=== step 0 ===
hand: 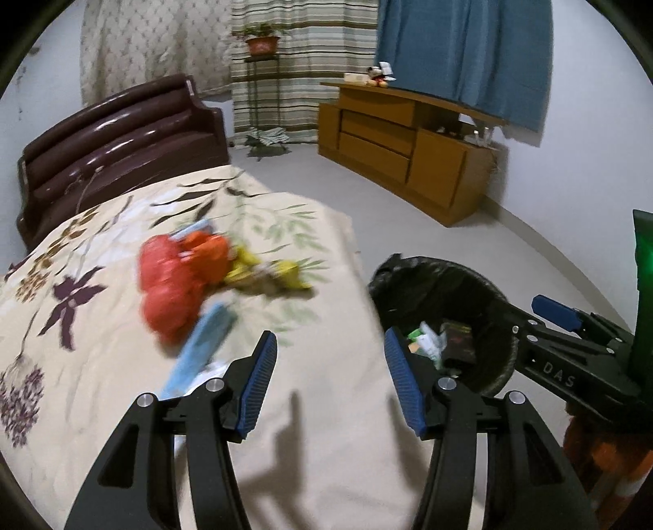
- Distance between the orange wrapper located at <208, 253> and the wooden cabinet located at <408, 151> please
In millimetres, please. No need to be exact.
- 1426 mm
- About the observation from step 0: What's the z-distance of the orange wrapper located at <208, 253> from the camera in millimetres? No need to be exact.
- 184 mm
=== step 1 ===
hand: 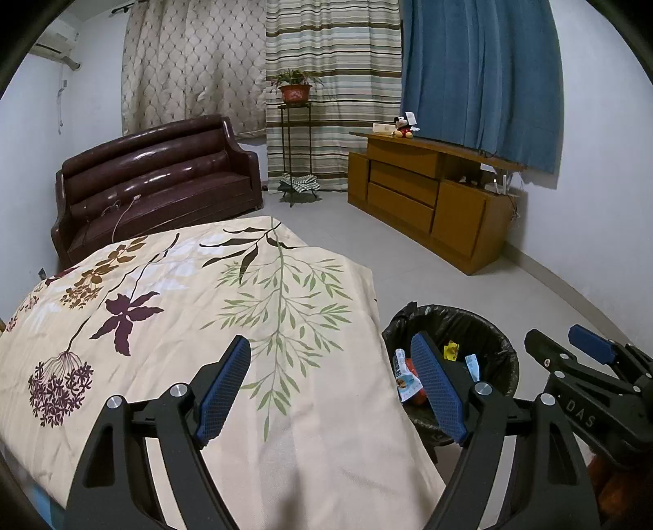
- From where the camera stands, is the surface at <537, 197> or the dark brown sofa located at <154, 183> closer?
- the surface at <537, 197>
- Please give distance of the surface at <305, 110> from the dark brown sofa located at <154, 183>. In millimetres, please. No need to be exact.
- 1527 mm
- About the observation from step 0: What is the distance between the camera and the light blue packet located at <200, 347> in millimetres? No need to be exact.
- 150 mm
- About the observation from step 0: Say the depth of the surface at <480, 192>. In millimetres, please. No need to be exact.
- 1338 mm
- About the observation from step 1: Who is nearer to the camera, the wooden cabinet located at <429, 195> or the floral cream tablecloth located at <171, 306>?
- the floral cream tablecloth
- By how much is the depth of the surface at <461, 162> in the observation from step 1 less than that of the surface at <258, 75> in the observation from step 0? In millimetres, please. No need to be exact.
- 357 mm
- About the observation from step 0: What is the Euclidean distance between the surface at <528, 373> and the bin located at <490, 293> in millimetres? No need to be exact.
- 295 mm
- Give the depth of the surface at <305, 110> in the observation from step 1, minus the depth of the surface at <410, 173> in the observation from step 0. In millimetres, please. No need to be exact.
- 622 mm
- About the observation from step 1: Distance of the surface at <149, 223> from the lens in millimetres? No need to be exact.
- 1465 mm
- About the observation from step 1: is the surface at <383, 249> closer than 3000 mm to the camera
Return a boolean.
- true
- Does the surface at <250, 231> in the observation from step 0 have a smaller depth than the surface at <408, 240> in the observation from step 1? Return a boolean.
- true
